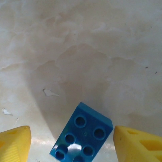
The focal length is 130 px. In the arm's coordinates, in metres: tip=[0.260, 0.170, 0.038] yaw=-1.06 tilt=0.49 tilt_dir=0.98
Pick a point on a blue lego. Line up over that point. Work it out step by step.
Blue lego: at (81, 135)
Where the gripper would land: (75, 128)
Offset right in the picture ≈ 0.005 m
Offset up in the picture ≈ -0.005 m
Picture right, in the arm's axes = (cos(yaw), sin(yaw)) = (cos(-1.06), sin(-1.06)) = (0.489, -0.872)
Picture up, in the arm's axes = (-sin(yaw), cos(yaw)) = (0.872, 0.489)
Move = offset right × picture right + offset up × picture up = 0.005 × (0.489, -0.872) + (-0.005) × (0.872, 0.489) = (-0.002, -0.007) m
Goal = tip + move = (0.260, 0.170) + (-0.002, -0.007) = (0.258, 0.163) m
Distance to move = √((-0.002)² + (-0.007)²) = 0.007 m
Lined up before moving (within 0.02 m)? 0.007 < 0.02, so yes
